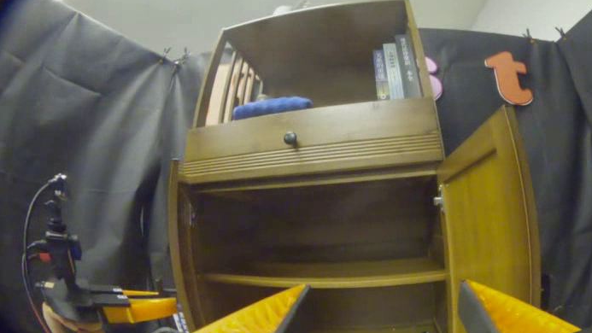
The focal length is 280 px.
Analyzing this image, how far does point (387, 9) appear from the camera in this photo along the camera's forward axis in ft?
2.226

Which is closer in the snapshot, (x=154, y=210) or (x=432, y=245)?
(x=432, y=245)

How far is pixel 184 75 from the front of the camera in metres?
1.183

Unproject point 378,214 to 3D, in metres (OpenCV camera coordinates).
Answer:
(0.260, 0.176, 0.835)

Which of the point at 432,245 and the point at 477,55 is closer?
the point at 432,245

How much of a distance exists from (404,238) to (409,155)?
47.1 centimetres

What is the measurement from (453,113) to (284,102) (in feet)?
2.126

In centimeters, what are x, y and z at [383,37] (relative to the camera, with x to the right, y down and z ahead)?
(26.2, -49.5, 79.8)

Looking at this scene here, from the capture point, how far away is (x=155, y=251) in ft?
3.224

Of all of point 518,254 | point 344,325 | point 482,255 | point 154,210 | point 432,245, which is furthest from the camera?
point 154,210

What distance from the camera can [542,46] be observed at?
794 millimetres

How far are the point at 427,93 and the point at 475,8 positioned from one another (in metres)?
2.670

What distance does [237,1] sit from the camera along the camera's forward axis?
219.8 cm

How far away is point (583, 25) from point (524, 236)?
1.370 meters

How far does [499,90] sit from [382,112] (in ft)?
2.373

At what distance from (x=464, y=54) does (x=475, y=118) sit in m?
0.356

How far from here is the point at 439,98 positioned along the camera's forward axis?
2.945 feet

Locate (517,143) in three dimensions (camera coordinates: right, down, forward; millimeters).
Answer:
(172, -23, 166)

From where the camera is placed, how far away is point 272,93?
1.052 m

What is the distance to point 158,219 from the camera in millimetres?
1034

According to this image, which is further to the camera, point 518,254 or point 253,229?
point 253,229

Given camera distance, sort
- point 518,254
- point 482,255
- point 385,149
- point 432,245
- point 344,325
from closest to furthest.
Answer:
point 518,254 < point 482,255 < point 385,149 < point 432,245 < point 344,325

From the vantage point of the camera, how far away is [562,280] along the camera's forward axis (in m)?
0.542
